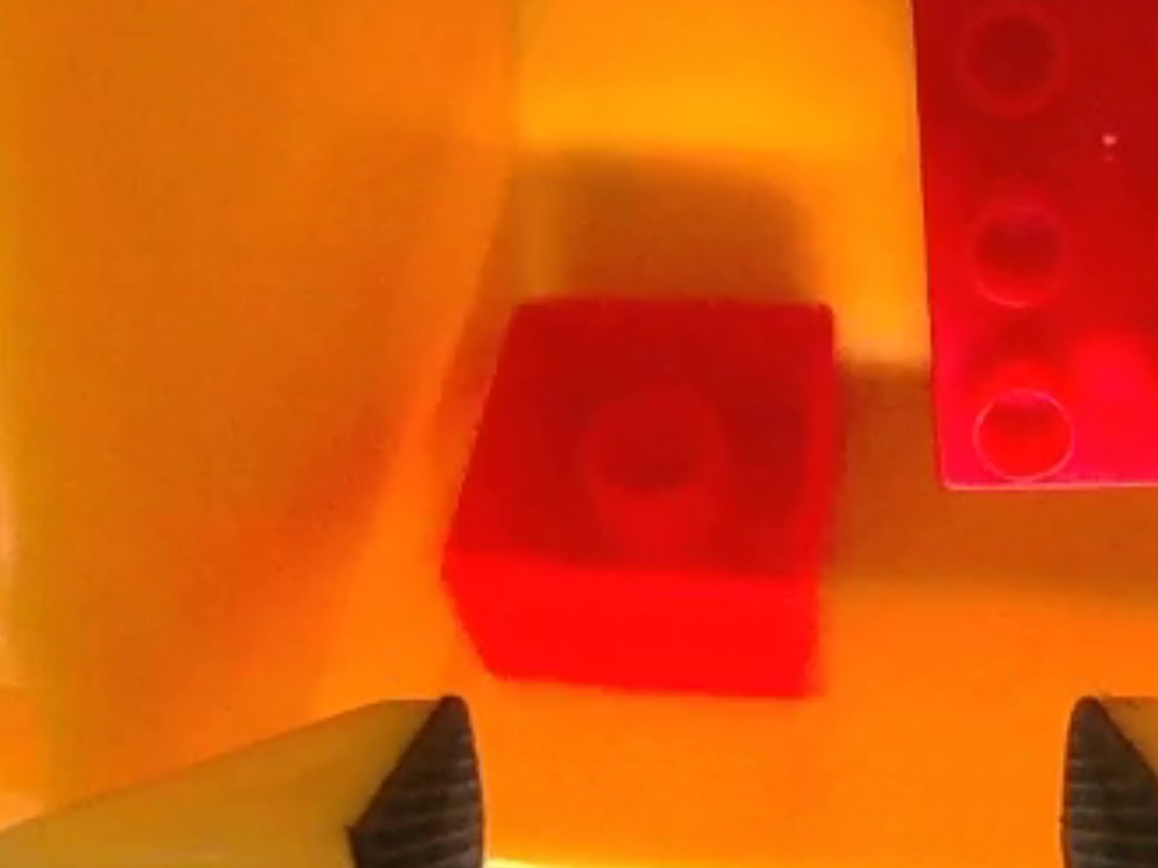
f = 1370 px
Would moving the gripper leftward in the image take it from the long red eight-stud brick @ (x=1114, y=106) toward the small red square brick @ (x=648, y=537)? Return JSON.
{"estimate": "yes"}

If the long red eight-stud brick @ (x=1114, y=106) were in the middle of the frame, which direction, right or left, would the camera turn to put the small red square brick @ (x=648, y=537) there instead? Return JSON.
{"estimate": "left"}

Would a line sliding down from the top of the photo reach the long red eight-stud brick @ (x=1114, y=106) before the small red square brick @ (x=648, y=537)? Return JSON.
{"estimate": "yes"}

